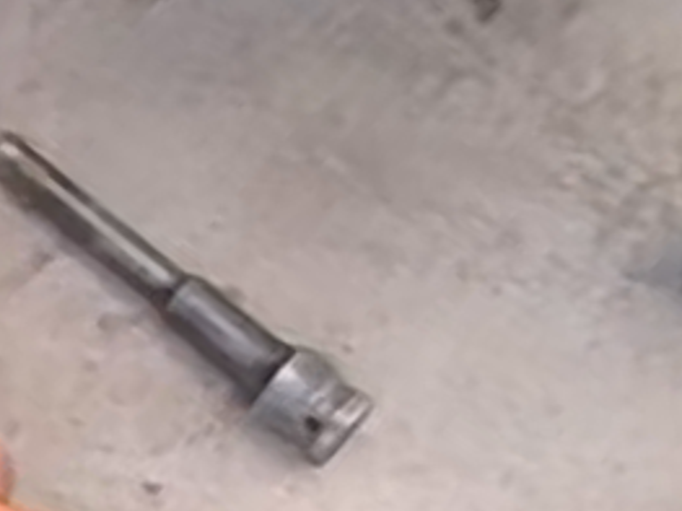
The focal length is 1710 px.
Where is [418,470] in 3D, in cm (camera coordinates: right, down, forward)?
(2.0, 5.7, 45.4)

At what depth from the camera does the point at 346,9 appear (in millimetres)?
497

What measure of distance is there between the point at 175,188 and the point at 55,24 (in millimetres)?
60

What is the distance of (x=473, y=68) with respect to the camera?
49.5cm

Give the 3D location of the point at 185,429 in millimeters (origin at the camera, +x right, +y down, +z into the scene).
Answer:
(-41, 46, 447)

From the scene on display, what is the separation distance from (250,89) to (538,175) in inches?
3.28

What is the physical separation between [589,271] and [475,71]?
0.217ft

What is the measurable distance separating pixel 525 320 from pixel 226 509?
0.097 meters

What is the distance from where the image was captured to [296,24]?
49.2cm

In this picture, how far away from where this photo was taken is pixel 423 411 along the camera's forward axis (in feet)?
1.504

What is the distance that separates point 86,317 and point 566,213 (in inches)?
5.31

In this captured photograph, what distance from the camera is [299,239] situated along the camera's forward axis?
0.471 m

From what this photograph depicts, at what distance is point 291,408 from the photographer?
43.3 cm

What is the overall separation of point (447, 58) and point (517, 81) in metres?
0.021

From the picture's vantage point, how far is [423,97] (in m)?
0.490

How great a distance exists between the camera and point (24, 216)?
461 millimetres

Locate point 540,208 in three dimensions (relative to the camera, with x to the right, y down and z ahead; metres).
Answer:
(0.054, -0.013, 0.481)

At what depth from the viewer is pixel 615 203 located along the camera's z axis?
486 millimetres
